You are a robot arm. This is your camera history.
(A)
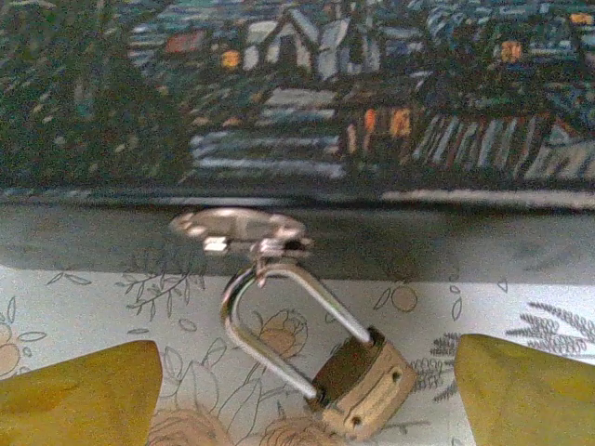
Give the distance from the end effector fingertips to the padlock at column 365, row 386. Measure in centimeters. About 2.3 centimeters
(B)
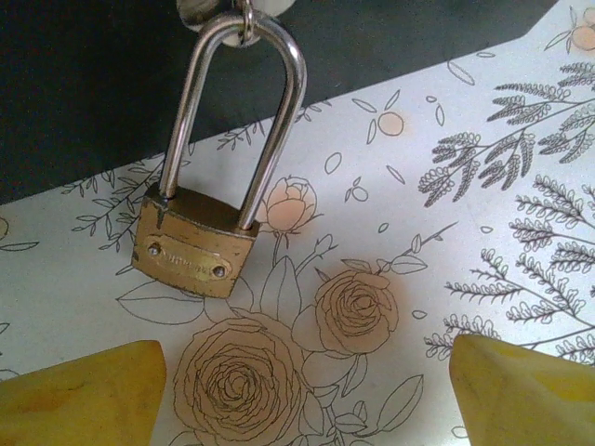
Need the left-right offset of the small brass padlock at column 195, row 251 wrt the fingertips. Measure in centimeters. Left 2.9 centimeters
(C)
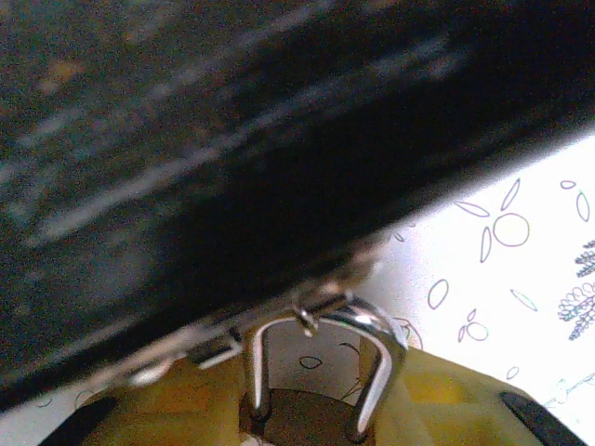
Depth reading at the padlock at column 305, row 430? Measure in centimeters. About 8.6 centimeters
